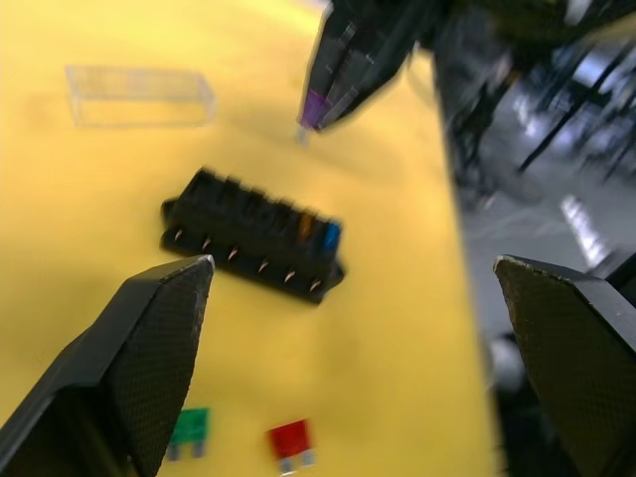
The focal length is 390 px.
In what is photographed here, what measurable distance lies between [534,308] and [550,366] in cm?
1.2

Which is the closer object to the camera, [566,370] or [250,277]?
[566,370]

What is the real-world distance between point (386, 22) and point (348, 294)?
144 millimetres

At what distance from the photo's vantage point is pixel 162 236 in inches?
8.75

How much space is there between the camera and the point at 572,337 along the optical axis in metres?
0.070

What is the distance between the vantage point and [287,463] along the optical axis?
6.23 inches

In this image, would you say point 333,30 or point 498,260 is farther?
point 333,30

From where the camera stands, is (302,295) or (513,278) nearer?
(513,278)

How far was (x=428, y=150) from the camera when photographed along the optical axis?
1.245ft

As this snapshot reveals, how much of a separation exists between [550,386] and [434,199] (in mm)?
263

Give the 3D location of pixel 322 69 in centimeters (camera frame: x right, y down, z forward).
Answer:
(0.3, -5.9, 14.0)

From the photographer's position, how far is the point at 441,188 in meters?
0.344

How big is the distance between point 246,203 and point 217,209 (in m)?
0.017

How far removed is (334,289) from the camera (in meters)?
0.230

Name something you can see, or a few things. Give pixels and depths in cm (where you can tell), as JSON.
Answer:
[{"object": "clear cover", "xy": [139, 96]}, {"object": "box", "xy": [252, 236], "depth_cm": 20.0}, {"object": "held fuse", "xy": [313, 110], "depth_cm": 14.1}]

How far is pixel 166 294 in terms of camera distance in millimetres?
72

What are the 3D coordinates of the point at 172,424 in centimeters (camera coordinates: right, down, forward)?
(-2.7, 3.7, 7.3)

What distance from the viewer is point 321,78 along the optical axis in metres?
0.140
